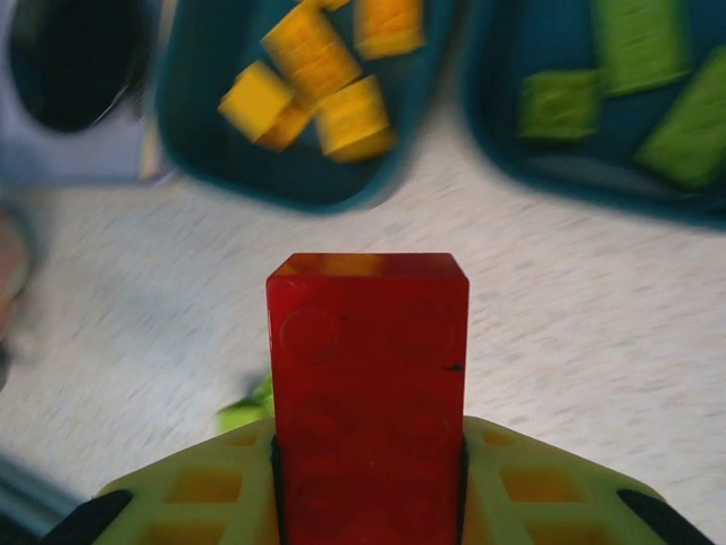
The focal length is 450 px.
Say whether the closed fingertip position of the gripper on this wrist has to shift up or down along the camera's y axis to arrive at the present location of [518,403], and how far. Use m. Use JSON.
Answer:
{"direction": "down", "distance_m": 0.040}

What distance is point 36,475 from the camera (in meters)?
0.392

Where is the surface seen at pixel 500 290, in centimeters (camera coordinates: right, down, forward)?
(8.1, 0.8, 26.3)

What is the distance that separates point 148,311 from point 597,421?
12.73 inches

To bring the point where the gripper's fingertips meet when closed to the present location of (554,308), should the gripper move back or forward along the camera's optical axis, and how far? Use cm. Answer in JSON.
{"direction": "forward", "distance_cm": 16.1}

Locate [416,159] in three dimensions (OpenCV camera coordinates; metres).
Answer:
(0.033, -0.074, 0.280)

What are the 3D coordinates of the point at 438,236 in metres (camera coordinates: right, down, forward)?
(0.046, -0.025, 0.275)

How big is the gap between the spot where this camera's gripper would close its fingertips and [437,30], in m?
0.193

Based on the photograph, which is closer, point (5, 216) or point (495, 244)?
point (495, 244)

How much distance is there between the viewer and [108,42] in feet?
1.121

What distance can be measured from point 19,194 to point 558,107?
1.467 feet

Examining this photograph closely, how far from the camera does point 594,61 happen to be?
24.3 centimetres

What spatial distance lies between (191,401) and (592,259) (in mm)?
294

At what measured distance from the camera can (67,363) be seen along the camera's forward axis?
379mm

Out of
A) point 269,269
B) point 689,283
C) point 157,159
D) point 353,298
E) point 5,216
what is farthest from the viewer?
point 5,216

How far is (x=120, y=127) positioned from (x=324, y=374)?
36.6 cm

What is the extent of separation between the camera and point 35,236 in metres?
0.391

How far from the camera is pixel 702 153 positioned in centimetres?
21.8

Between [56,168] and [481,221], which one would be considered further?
[56,168]

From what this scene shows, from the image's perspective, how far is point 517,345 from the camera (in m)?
0.260

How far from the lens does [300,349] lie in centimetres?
7.0

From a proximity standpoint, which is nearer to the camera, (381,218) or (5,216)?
(381,218)

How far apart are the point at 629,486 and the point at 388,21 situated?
0.267 m

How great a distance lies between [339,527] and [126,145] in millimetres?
363

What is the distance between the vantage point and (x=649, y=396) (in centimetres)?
23.8

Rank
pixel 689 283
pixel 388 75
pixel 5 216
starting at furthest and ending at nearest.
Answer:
1. pixel 5 216
2. pixel 388 75
3. pixel 689 283

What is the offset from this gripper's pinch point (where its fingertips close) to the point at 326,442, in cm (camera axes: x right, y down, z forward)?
(-0.8, -0.7, -2.0)
